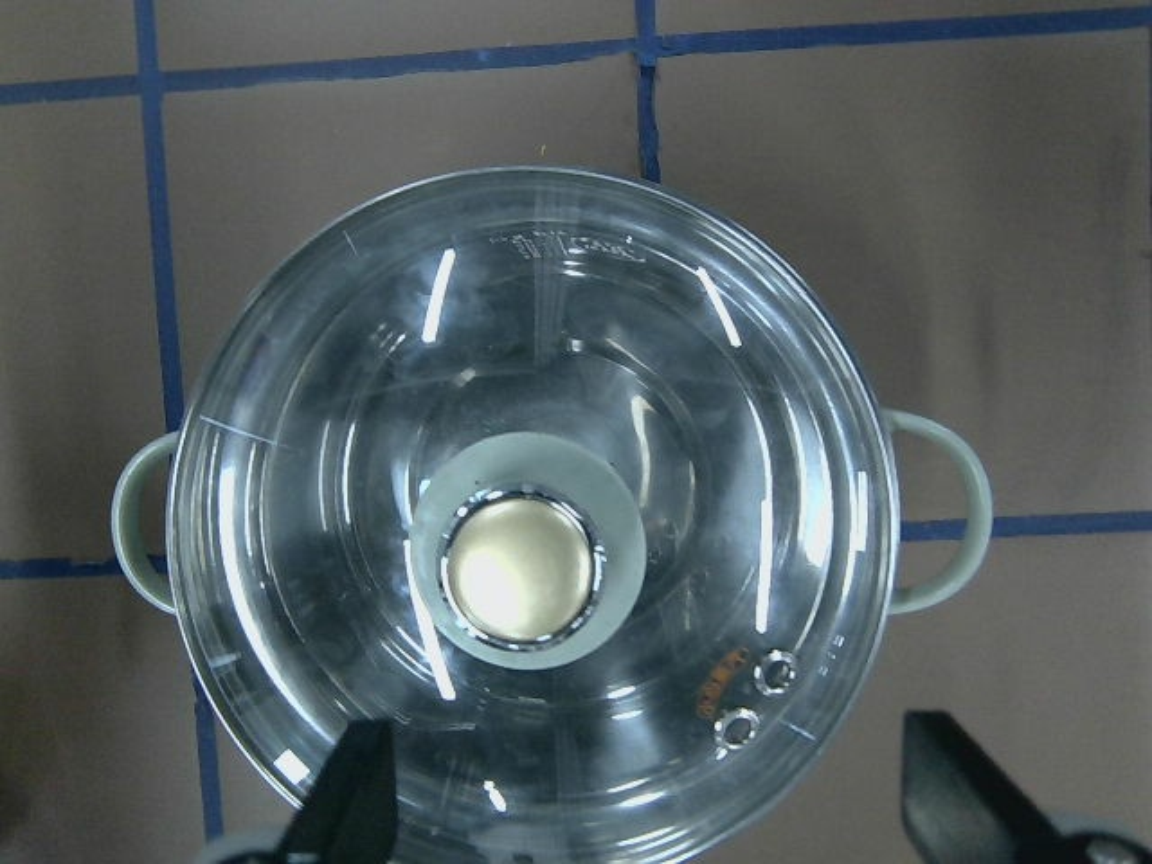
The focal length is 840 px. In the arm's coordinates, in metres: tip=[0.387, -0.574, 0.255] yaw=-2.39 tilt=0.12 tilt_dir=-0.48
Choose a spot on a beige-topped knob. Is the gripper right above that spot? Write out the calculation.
Beige-topped knob: at (517, 558)
Spot straight below the gripper: (627, 547)
Error right in the picture ≈ -0.030 m
Error up in the picture ≈ 0.025 m
Picture right, in the arm's axes = (cos(yaw), sin(yaw)) = (cos(-2.39), sin(-2.39)) = (-0.731, -0.683)
Picture up, in the arm's axes = (-sin(yaw), cos(yaw)) = (0.683, -0.731)
Move = error right * picture right + error up * picture up = -0.030 * (-0.731, -0.683) + 0.025 * (0.683, -0.731) = (0.039, 0.002) m
Target = tip + move = (0.387, -0.574) + (0.039, 0.002) = (0.426, -0.572) m
Length of the move = sqrt(0.039^2 + 0.002^2) = 0.039 m
Lined up (within 0.02 m)? 0.039 >= 0.02, so no
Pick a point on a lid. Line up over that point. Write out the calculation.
Lid: at (533, 485)
Spot straight below the gripper: (627, 547)
Error right in the picture ≈ -0.026 m
Error up in the picture ≈ 0.044 m
Picture right, in the arm's axes = (cos(yaw), sin(yaw)) = (cos(-2.39), sin(-2.39)) = (-0.731, -0.683)
Picture up, in the arm's axes = (-sin(yaw), cos(yaw)) = (0.683, -0.731)
Move = error right * picture right + error up * picture up = -0.026 * (-0.731, -0.683) + 0.044 * (0.683, -0.731) = (0.049, -0.014) m
Target = tip + move = (0.387, -0.574) + (0.049, -0.014) = (0.436, -0.588) m
Length of the move = sqrt(0.049^2 + (-0.014)^2) = 0.051 m
Lined up before moving (within 0.02 m)? 0.051 >= 0.02, so no
